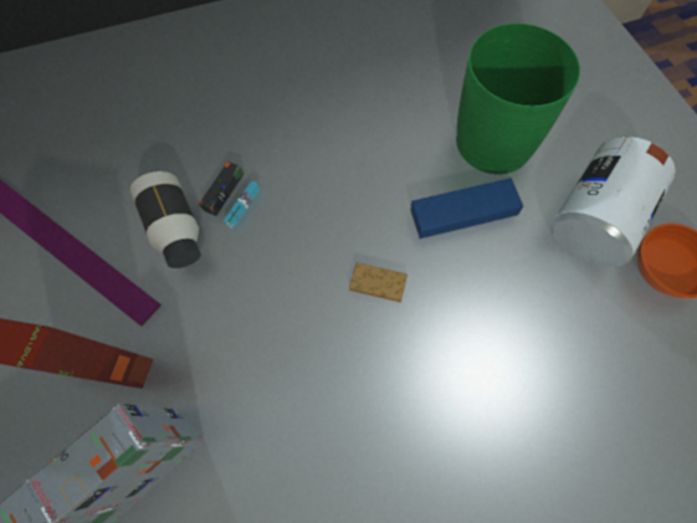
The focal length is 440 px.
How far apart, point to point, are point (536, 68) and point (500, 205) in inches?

5.7

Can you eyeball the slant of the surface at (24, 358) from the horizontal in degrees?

0

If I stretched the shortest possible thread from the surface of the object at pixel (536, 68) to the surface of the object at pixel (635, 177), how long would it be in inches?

1.9

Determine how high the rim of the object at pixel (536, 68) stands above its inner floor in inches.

4.5

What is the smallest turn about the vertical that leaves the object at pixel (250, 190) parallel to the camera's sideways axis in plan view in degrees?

62

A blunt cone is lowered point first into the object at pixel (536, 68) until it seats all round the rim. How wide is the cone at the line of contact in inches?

3.8

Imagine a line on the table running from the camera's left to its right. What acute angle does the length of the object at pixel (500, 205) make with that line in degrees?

13

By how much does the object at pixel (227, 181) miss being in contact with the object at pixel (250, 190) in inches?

0.6

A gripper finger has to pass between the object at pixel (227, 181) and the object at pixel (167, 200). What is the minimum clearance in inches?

0.3

